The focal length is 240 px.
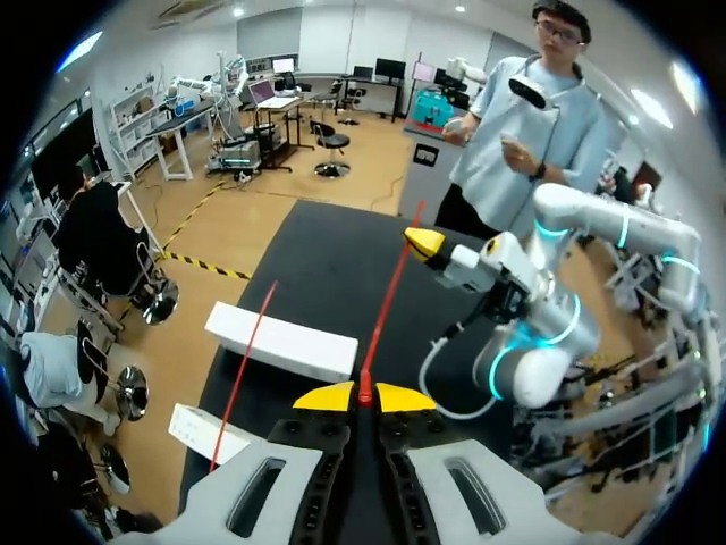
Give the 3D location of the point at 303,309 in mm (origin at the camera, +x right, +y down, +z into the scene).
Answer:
(-148, 66, 531)

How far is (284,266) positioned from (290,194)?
1.70 m

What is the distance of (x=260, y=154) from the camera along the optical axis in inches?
85.43

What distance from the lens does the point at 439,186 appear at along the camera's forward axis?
63.80 inches

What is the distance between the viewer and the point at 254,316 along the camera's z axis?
0.39m

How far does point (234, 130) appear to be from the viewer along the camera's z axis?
1969mm

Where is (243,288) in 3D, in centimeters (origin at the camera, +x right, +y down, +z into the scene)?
(-81.1, 5.5, 141.1)

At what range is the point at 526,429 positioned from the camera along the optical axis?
2.714 feet

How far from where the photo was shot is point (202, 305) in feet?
4.25

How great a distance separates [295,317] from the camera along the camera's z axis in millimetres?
517

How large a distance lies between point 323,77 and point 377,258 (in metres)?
4.54

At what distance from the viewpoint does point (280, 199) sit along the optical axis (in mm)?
1979

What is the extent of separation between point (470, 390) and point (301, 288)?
458 millimetres

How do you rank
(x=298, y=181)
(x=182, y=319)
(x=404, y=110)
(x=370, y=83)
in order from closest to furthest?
(x=182, y=319)
(x=298, y=181)
(x=370, y=83)
(x=404, y=110)

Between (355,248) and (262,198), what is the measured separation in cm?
174.8

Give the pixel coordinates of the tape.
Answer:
[386, 308]

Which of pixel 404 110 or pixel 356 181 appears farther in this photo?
pixel 404 110
